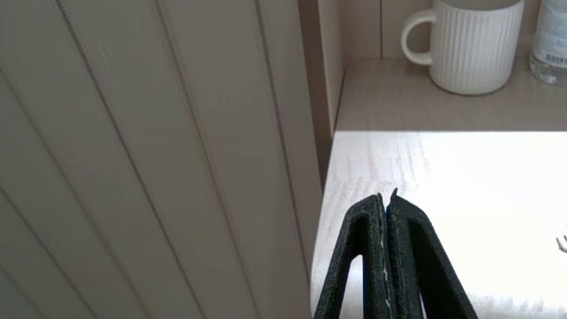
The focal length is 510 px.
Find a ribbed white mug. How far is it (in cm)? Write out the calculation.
Location: (475, 62)
Edge pixels: (405, 22), (516, 43)
Span in the image = sqrt((516 - 405)^2 + (43 - 22)^2) = 113 px
Actual span ≈ 11.5 cm
Depth = focal length * actual span / span in the image = 510 * 11.5 / 113 = 51.9 cm
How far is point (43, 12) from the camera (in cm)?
62.7
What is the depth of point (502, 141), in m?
0.485
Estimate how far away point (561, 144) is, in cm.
47.7
